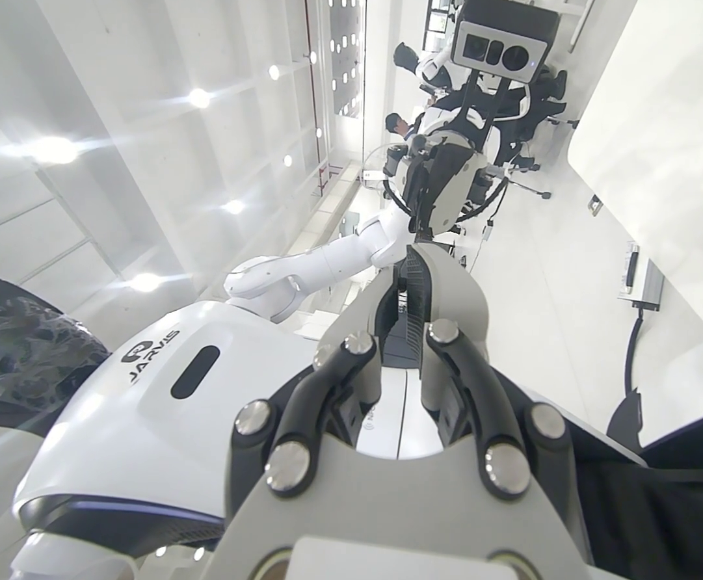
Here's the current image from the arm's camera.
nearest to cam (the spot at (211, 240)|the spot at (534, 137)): The spot at (534, 137).
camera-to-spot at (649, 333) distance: 0.9 m.
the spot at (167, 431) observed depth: 0.4 m.
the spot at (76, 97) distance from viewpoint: 3.5 m.
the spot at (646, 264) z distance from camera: 0.9 m.
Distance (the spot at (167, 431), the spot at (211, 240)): 5.4 m.
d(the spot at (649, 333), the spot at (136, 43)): 5.6 m.
